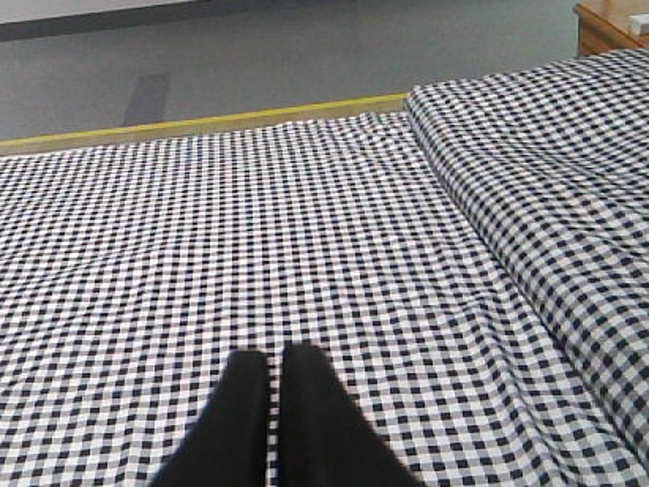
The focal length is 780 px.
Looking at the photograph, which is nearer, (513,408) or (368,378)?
(513,408)

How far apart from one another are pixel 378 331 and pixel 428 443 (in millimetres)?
180

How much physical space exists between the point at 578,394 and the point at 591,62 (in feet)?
2.647

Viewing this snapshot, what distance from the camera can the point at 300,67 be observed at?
3605mm

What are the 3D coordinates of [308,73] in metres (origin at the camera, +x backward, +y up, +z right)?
(-3.492, 0.766, -0.071)

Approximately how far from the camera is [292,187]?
125.5cm

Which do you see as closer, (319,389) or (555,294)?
(319,389)

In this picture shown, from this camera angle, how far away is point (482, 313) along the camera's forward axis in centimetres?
90.3

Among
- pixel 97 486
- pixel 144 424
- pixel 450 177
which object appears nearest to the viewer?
pixel 97 486

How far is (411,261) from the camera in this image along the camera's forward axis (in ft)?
3.351

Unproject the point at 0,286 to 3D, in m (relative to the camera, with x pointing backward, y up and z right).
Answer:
(-1.068, -0.061, -0.449)

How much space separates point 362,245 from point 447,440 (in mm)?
377

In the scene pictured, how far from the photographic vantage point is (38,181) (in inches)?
54.90

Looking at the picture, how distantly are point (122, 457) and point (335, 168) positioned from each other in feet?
2.208

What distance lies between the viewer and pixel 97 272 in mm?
1076

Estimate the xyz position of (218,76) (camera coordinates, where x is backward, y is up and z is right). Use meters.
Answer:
(-3.587, 0.777, -0.493)

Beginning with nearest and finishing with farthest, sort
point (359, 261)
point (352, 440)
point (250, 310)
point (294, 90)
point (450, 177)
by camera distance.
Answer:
point (352, 440) → point (250, 310) → point (359, 261) → point (450, 177) → point (294, 90)

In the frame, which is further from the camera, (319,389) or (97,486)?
(97,486)

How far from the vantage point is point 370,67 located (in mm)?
3469

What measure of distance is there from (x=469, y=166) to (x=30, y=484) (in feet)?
2.335

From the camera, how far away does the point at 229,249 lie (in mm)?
1098

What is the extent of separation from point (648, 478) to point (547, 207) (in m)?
0.368

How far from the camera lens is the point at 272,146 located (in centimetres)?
142.0
